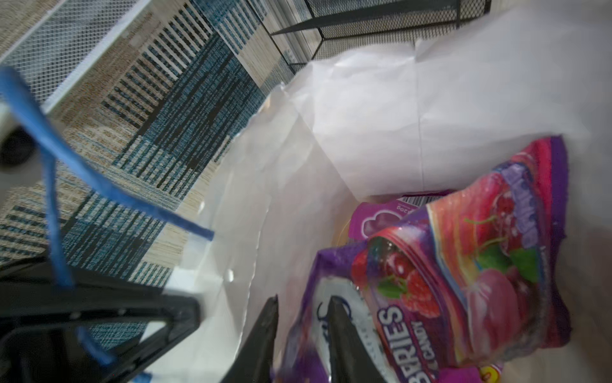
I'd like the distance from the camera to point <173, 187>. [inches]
18.6 in.

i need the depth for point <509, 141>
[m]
0.118 m.

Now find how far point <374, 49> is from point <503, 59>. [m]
0.055 m.

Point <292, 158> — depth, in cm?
15.5 cm.

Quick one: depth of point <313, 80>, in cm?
12.4 cm.

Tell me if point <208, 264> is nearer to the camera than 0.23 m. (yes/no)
Yes.

